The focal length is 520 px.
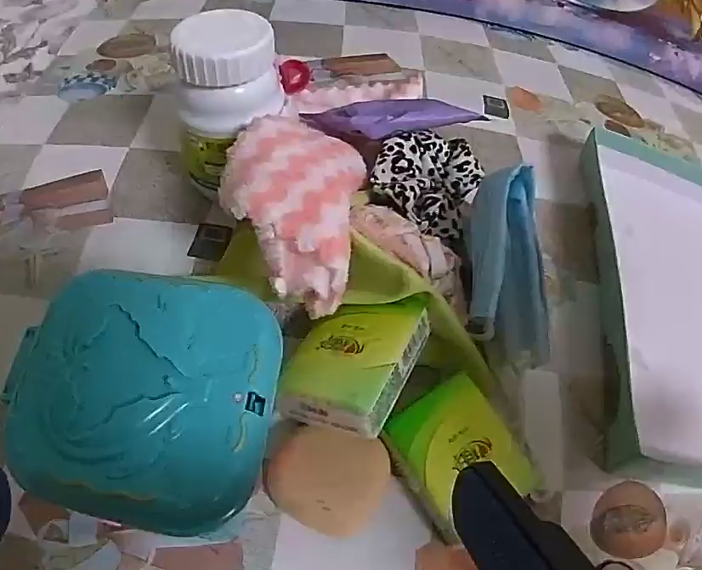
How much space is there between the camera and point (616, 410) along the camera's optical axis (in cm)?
23.7

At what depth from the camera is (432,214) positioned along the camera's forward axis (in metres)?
0.256

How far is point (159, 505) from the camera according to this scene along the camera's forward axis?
0.125 m

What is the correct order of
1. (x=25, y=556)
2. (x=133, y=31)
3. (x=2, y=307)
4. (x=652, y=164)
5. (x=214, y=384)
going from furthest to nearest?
(x=133, y=31) → (x=652, y=164) → (x=2, y=307) → (x=25, y=556) → (x=214, y=384)

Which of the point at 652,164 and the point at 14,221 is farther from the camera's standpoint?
the point at 652,164

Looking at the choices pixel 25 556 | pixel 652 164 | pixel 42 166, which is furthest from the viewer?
pixel 652 164

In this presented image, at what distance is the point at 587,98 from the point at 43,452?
46.8 centimetres

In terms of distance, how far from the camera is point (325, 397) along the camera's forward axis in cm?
19.9

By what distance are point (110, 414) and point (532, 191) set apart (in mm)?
201

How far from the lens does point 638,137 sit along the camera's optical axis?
1.289ft

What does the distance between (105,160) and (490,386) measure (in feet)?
0.885

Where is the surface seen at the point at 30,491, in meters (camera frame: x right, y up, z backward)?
(-0.092, -0.062, -0.124)

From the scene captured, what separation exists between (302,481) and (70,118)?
0.304 meters

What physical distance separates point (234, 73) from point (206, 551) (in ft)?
0.700

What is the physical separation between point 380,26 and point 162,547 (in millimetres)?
434

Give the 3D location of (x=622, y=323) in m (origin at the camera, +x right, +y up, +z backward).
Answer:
(0.145, -0.017, -0.248)

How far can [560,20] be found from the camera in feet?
1.483

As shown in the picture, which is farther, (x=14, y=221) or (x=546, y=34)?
(x=546, y=34)

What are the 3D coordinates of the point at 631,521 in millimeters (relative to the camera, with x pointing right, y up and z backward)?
(151, -114, -221)

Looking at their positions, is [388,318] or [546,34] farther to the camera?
[546,34]

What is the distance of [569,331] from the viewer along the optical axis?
277mm

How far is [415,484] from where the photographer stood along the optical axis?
8.14 inches

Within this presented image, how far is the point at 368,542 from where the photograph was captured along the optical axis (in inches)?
8.06
